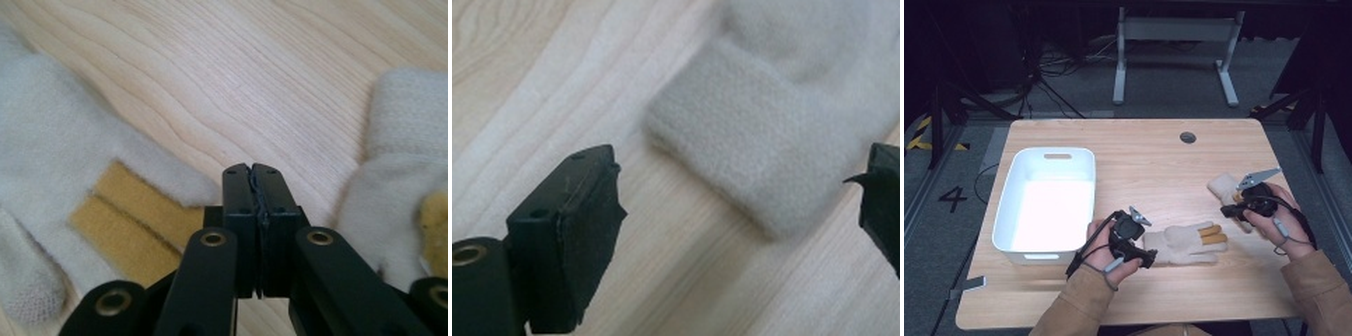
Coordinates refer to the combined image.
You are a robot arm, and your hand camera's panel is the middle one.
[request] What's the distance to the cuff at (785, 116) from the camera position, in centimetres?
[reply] 15.7 cm
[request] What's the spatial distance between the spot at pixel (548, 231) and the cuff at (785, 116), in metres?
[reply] 0.113 m
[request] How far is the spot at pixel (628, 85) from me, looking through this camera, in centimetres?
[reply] 16.9 cm
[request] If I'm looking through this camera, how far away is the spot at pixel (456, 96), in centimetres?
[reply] 16.7 cm
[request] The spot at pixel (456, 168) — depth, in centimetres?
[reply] 15.8 cm
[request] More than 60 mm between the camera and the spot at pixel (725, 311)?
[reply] Yep
